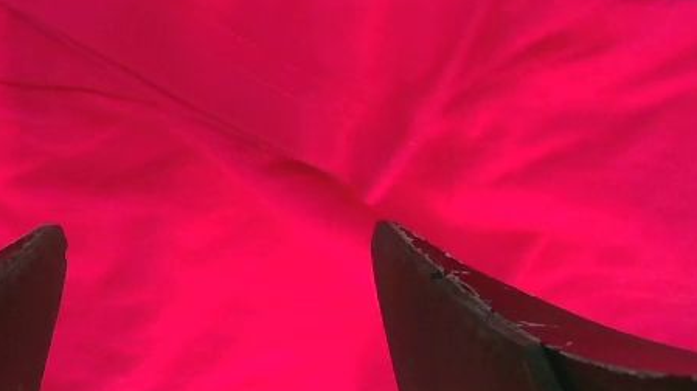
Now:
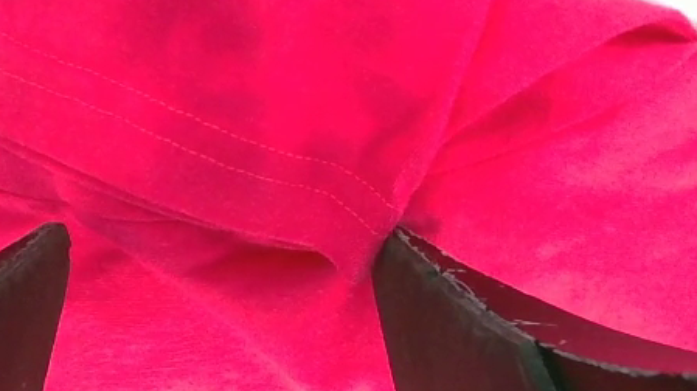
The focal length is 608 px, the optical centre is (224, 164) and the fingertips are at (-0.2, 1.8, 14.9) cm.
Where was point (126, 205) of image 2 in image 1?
[198, 116]
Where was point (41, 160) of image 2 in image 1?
[129, 74]
